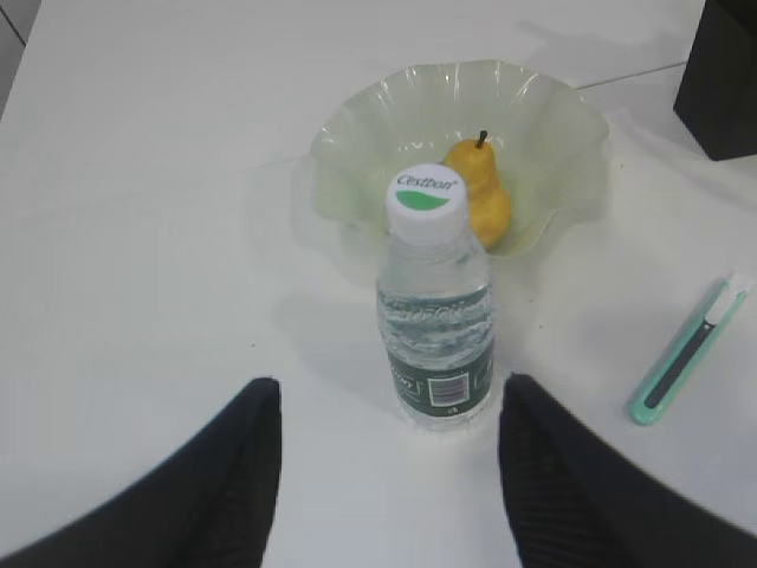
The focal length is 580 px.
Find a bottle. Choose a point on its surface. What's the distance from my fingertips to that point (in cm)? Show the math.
Where the fingertips would meet: at (390, 417), depth ≈ 12.0 cm
Bottle: at (434, 307), depth ≈ 25.6 cm
Forward = object depth - fingertip depth = 25.6 - 12.0 = 13.6 cm
Right of the fingertips ≈ 2.2 cm
Down from the fingertips ≈ -1.3 cm
Straight-line distance = √(forward² + right² + down²) = √(13.6² + 2.2² + (-1.3)²) = 13.8 cm
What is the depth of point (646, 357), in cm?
36.4
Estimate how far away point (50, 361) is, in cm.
42.4
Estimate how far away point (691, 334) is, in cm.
36.2
